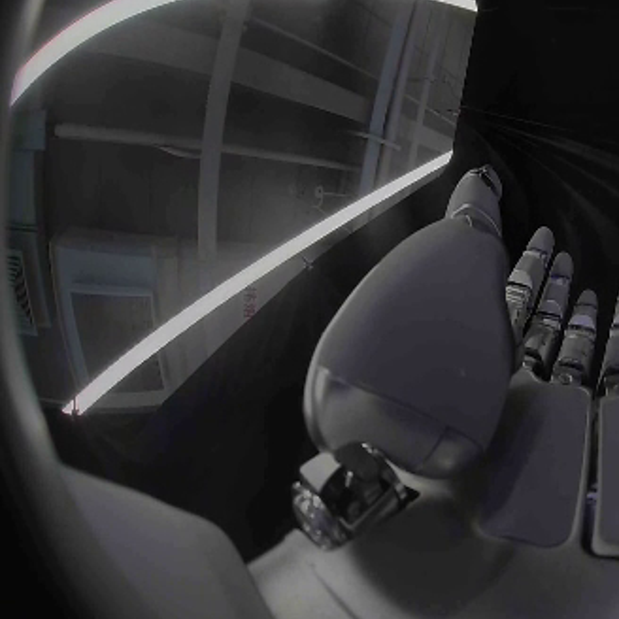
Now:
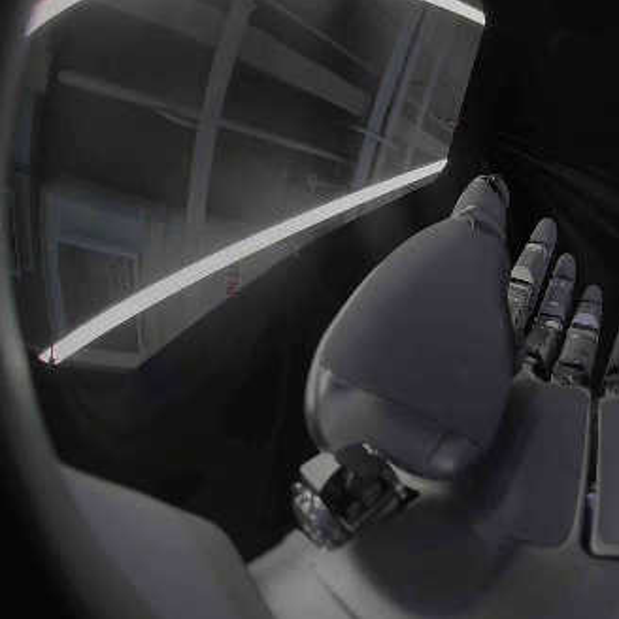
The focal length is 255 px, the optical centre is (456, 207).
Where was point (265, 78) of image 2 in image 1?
[262, 98]
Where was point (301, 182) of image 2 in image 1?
[308, 195]
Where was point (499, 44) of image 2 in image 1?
[494, 29]
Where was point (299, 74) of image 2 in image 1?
[296, 89]
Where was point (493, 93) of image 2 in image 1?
[493, 78]
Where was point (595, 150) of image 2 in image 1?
[601, 120]
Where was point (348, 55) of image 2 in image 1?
[343, 62]
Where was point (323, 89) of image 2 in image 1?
[322, 100]
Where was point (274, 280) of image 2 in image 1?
[292, 296]
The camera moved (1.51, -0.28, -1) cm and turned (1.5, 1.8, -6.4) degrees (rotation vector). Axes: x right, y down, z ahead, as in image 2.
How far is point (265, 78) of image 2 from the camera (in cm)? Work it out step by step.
Match in image 1: (262, 98)
Lens distortion: too large to triangulate
Depth by eye ≈ 155.8 cm
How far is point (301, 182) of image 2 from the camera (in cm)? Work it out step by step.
Match in image 1: (308, 195)
Lens distortion: too large to triangulate
Depth by eye ≈ 216.0 cm
